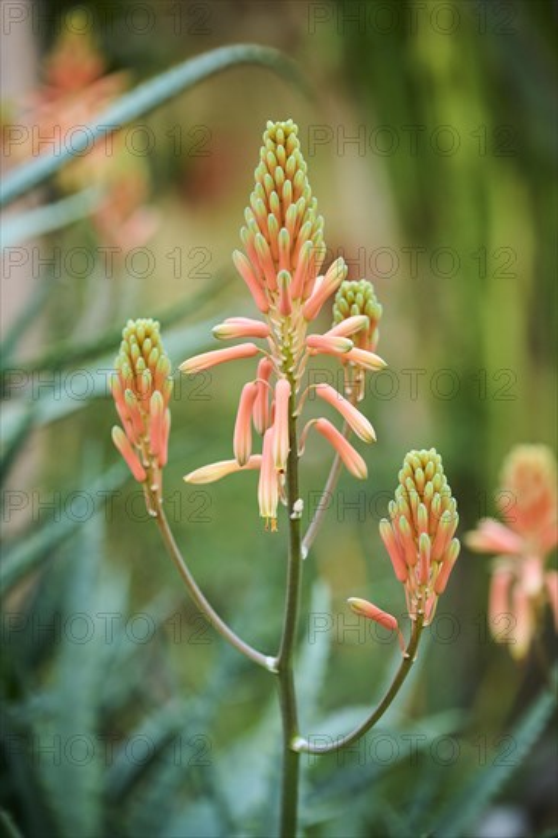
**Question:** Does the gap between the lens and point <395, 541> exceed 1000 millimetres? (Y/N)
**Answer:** N.

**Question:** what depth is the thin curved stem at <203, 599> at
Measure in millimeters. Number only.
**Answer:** 595

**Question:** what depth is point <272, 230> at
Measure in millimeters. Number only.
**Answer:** 557

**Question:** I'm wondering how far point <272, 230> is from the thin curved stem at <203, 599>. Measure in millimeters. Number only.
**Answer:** 141

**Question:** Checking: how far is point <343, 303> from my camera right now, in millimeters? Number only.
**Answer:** 627

